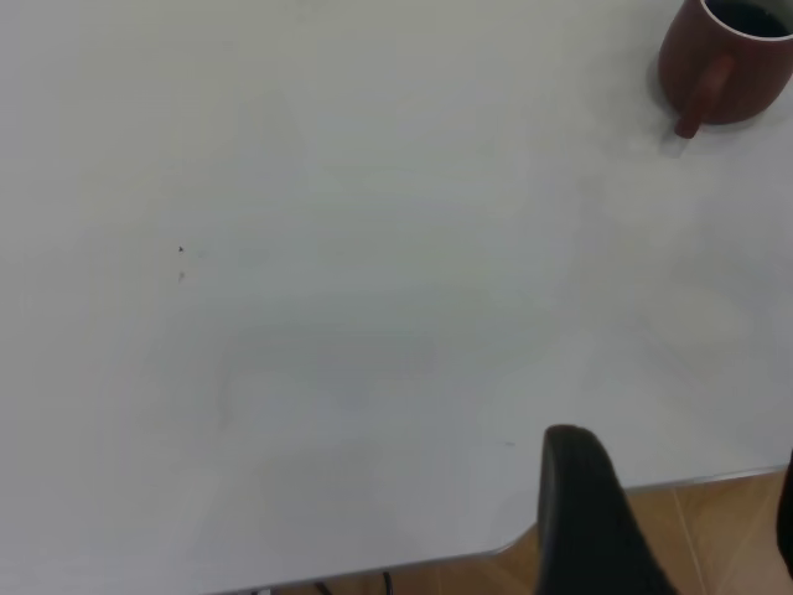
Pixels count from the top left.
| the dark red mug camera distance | 521 mm |
